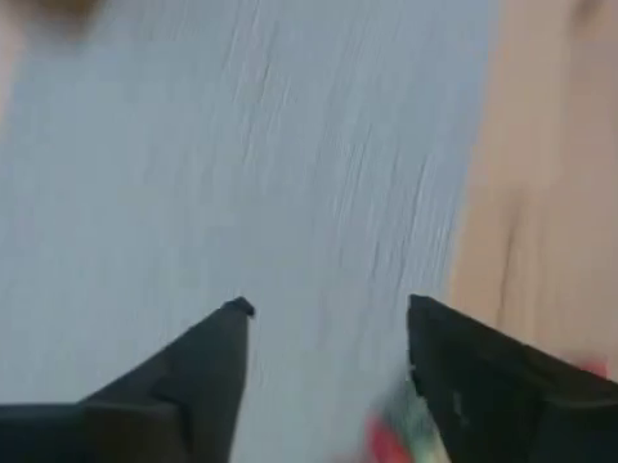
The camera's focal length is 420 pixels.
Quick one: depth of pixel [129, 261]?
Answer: I'd say 11.0 inches.
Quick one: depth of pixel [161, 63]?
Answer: I'd say 12.2 inches.
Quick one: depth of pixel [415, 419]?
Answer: I'd say 8.8 inches.
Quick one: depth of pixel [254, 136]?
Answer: I'd say 11.2 inches.
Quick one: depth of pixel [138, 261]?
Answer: I'd say 10.9 inches.
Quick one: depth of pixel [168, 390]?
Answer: I'd say 2.3 inches.
